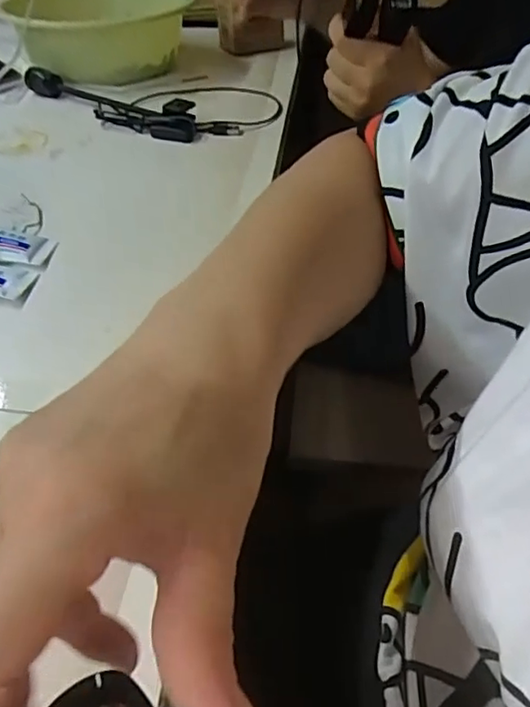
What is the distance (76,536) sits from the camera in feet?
0.417

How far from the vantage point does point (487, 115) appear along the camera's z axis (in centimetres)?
25.5

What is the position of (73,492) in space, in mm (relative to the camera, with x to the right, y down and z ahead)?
(-44, 32, 132)

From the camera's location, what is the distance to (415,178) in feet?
0.911

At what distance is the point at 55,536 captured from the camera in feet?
0.414

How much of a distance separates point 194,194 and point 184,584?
19.83 inches

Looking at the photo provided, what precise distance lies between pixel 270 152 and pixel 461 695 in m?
0.529

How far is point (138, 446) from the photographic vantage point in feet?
0.466

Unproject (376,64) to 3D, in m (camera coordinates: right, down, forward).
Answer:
(0.092, -0.240, 0.488)

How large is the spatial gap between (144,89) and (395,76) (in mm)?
324

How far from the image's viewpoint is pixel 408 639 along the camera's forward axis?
279 mm

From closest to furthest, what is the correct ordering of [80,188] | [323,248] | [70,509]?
[70,509] → [323,248] → [80,188]

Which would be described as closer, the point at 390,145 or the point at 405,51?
the point at 390,145

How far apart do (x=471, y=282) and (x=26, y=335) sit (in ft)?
0.873

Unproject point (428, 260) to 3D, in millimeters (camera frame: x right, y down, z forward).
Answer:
(81, -47, 292)

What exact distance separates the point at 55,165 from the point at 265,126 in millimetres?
219

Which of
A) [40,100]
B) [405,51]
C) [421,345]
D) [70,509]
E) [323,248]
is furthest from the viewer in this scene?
[40,100]

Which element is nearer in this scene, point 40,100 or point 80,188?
point 80,188

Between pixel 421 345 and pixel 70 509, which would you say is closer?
pixel 70 509

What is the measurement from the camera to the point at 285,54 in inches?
31.98

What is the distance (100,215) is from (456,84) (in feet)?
1.256

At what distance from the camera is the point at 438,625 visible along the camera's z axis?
0.263m

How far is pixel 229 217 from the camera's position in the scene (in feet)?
1.984
